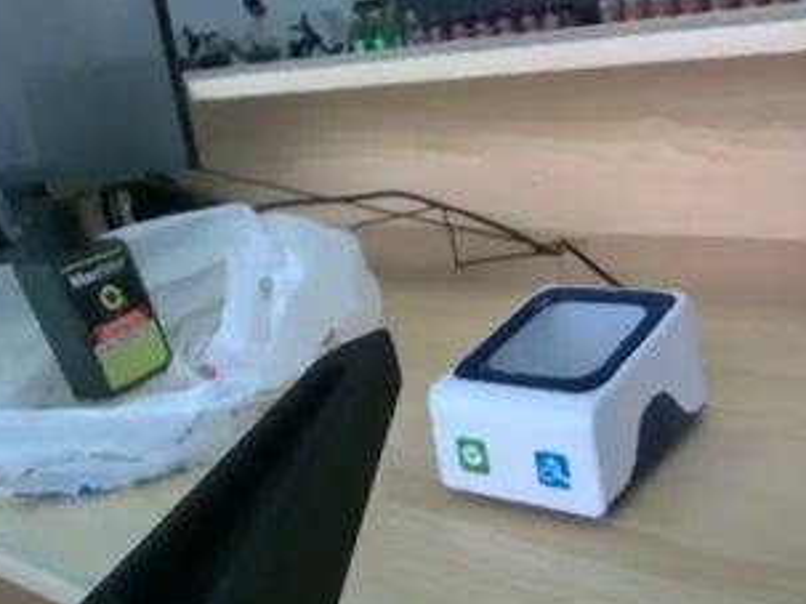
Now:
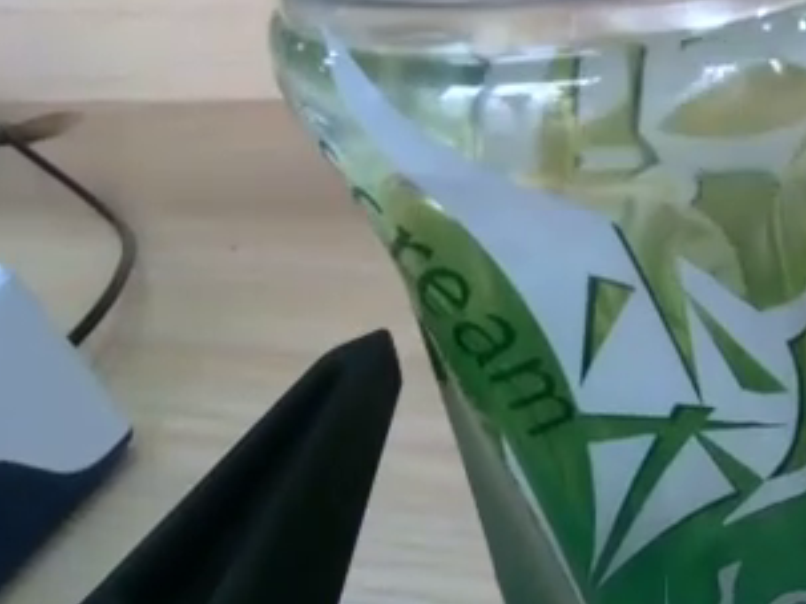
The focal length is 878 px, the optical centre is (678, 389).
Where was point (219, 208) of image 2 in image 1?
[707, 298]
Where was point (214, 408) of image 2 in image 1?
[745, 398]
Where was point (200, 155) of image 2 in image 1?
[682, 267]
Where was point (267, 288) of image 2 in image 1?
[757, 342]
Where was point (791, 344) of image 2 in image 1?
out of view
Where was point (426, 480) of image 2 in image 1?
out of view
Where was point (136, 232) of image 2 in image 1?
hidden
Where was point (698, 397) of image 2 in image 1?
out of view
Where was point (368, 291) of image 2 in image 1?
out of view
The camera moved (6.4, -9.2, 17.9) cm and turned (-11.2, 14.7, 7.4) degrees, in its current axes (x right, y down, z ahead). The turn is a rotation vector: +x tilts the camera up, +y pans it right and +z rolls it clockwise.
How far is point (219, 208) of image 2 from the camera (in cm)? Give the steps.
In image 1: (707, 298)
Lens distortion: small
Without the rotation = (707, 298) rotated by (11.2, -14.7, -7.4) degrees = (450, 125)
Parallax in x = 450 - 219 = 231 px
Pixels from centre = 450 - 678 = -228 px
Depth = (focal length * move right - pixels from centre * move ahead) / parallax = (878 * 6.4 - (-228) * 17.9) / 231 = (5619.2 - (-4081.2)) / 231 = 9700.4 / 231 = 42.0 cm
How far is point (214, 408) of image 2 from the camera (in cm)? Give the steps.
In image 1: (745, 398)
Lens distortion: small
Without the rotation = (745, 398) rotated by (11.2, -14.7, -7.4) degrees = (506, 229)
Parallax in x = 506 - 214 = 292 px
Pixels from centre = 506 - 678 = -172 px
Depth = (focal length * move right - pixels from centre * move ahead) / parallax = (878 * 6.4 - (-172) * 17.9) / 292 = (5619.2 - (-3078.8)) / 292 = 8698 / 292 = 29.8 cm
